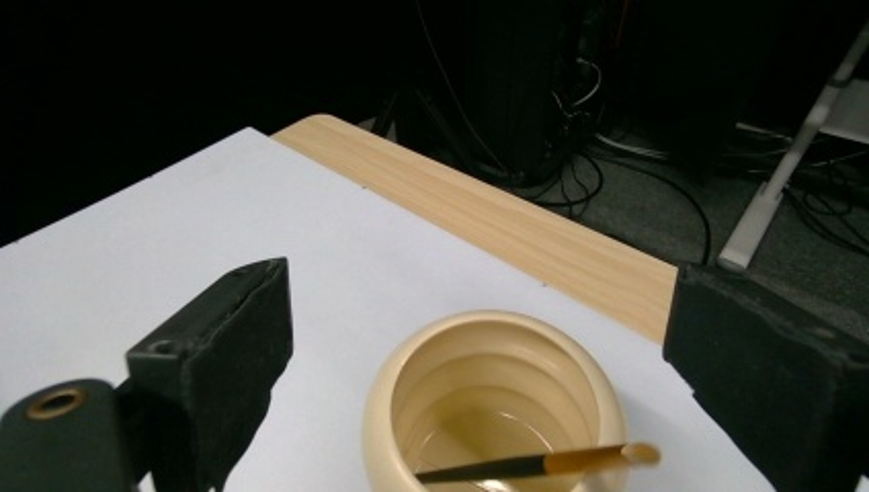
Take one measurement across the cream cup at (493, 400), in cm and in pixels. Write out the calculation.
True size ≈ 9.7 cm
Endpoints: (367, 400), (617, 400)
Size in pixels = 617 − 367 = 250 px
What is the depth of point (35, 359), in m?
0.316
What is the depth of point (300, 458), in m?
0.255
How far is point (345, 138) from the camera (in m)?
0.542
